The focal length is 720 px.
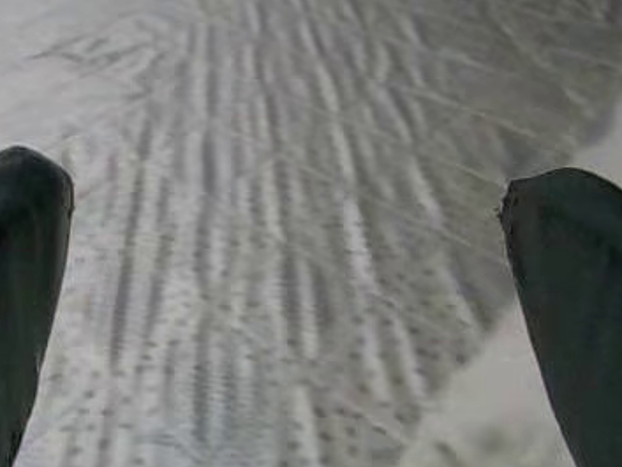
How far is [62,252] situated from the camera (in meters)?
0.10

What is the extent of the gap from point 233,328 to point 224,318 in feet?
0.04

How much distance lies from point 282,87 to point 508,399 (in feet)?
1.61

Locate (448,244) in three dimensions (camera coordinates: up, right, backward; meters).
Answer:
(-0.008, 0.113, -0.625)

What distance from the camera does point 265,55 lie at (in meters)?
0.86

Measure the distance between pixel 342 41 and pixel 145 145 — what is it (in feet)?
0.99

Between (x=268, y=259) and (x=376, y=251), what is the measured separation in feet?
0.30

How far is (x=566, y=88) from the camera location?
810mm

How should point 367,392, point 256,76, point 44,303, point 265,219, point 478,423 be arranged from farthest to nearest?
point 256,76 → point 265,219 → point 367,392 → point 478,423 → point 44,303

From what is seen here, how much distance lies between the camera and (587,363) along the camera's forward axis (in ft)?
0.29

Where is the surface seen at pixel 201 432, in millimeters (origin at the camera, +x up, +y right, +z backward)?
(-132, -74, -490)

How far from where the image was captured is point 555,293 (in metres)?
0.10

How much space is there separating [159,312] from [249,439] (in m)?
0.13

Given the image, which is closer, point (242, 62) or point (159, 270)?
point (159, 270)

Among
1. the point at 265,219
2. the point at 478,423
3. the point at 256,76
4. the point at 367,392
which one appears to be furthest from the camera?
the point at 256,76

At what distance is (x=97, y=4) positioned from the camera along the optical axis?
97.2cm

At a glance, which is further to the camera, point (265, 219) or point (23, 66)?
point (23, 66)

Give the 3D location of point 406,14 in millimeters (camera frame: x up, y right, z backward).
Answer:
(286, 123, -937)

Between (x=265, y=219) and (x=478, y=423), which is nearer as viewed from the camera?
(x=478, y=423)

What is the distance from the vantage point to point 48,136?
738 mm

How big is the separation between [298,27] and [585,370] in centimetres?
87.3

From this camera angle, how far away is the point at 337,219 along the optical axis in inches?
25.40

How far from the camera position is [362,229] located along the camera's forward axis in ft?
2.09
